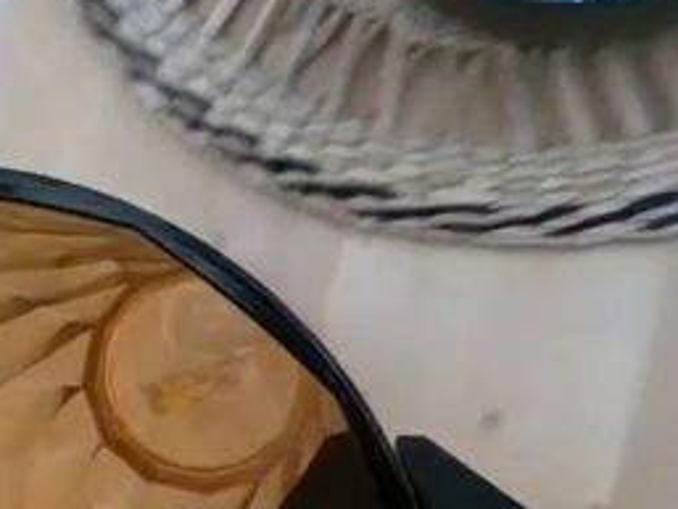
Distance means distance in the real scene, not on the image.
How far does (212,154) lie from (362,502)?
0.210 metres

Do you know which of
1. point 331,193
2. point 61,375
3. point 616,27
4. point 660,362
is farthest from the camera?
point 331,193

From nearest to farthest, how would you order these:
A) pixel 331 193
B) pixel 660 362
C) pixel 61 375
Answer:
1. pixel 61 375
2. pixel 660 362
3. pixel 331 193

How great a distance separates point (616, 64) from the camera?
25.8 centimetres

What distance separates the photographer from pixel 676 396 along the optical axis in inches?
9.35

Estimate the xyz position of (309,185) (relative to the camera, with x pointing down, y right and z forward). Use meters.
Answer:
(-0.021, -0.010, 0.270)

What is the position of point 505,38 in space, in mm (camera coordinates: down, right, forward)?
(-59, 45, 242)

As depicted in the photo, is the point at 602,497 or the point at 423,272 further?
the point at 423,272

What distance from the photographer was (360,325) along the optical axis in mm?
259

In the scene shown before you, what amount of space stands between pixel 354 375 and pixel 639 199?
0.314 feet

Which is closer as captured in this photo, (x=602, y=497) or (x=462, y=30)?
(x=602, y=497)

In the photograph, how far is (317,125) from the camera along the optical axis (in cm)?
27.5

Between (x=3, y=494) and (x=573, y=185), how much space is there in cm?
17.8

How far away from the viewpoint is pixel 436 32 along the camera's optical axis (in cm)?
27.2

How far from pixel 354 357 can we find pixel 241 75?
0.100 metres

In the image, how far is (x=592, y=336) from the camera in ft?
0.806

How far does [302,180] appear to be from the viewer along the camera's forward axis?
0.272 metres

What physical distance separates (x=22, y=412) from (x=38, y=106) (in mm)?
184

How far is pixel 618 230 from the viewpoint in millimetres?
246

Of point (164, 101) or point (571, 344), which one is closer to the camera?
point (571, 344)

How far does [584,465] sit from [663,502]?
2.2 centimetres

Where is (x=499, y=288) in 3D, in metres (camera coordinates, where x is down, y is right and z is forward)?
(0.010, 0.047, 0.253)

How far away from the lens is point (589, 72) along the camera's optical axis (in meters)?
0.259
